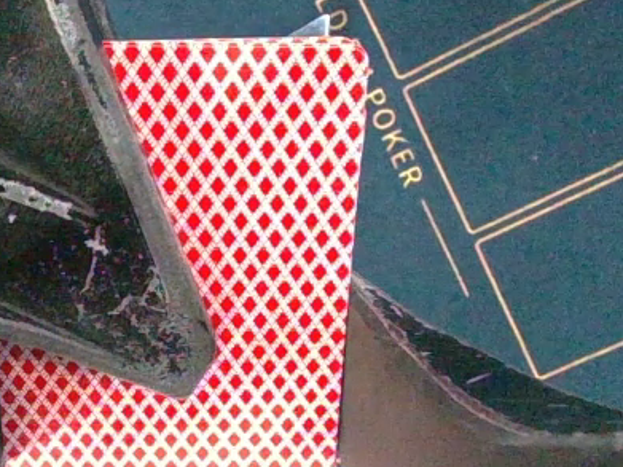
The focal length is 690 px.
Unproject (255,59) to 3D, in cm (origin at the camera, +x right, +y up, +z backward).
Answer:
(-0.9, 2.7, -10.6)

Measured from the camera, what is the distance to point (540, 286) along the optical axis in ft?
0.91

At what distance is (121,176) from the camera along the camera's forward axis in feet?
0.33

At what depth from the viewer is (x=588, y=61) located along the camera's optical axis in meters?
0.26

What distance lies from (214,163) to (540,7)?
0.18 meters

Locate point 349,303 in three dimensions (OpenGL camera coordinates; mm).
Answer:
(6, -12, -122)

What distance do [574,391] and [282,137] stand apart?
8.53 inches

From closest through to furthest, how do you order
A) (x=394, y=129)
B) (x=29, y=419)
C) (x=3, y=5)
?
(x=29, y=419) < (x=3, y=5) < (x=394, y=129)

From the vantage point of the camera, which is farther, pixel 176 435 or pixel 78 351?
pixel 176 435

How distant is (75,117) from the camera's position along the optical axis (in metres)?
0.10

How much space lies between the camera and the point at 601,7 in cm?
25.5

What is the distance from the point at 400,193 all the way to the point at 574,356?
0.09 m

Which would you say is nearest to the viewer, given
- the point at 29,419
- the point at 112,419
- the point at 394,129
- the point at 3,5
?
the point at 29,419

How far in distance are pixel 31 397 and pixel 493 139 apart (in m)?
0.22

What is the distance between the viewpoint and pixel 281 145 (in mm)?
110

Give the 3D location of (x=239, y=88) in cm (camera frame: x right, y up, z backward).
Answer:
(-1.1, 2.3, -10.7)

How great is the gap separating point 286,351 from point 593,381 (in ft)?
0.73

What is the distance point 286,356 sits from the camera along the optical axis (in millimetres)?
94

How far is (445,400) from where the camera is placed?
0.08 m

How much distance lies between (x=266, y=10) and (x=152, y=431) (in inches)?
6.62

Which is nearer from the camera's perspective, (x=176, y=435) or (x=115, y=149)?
(x=115, y=149)

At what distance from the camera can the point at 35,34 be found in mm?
90
